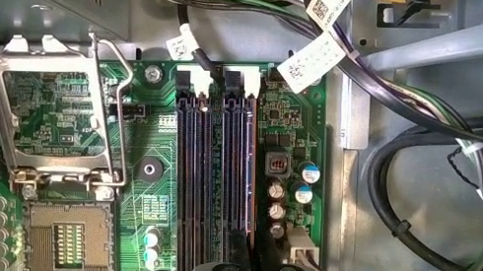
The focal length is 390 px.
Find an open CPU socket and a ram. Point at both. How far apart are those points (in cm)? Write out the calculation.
Open CPU socket: at (66, 247), depth ≈ 18.3 cm
Ram: at (252, 178), depth ≈ 16.6 cm
Gap in the image plane ≈ 9.3 cm
Depth gap = 18.3 - 16.6 = 1.7 cm
Total distance = √(gap in the image plane² + depth gap²) = √(9.3² + 1.7²) = 9.5 cm
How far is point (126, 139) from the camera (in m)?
0.18
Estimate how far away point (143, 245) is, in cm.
18.3
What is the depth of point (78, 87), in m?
0.18
